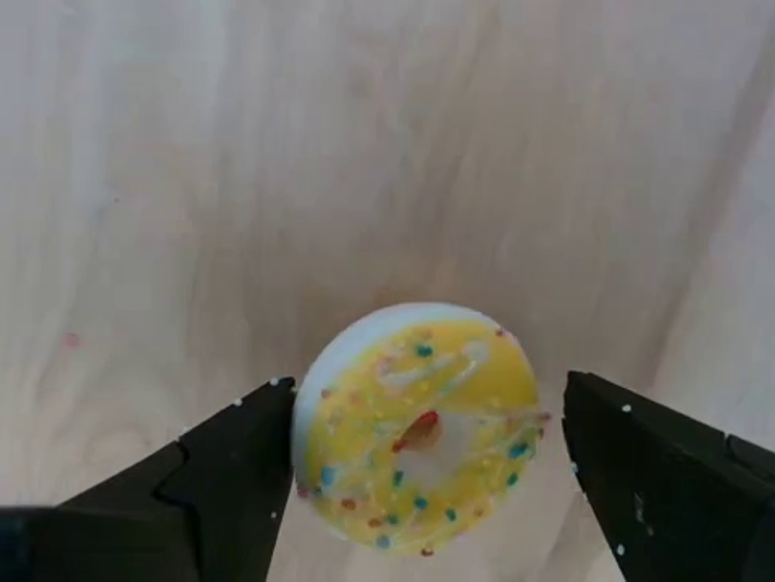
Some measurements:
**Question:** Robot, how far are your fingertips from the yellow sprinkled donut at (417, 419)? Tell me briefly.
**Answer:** Roughly 20 millimetres.

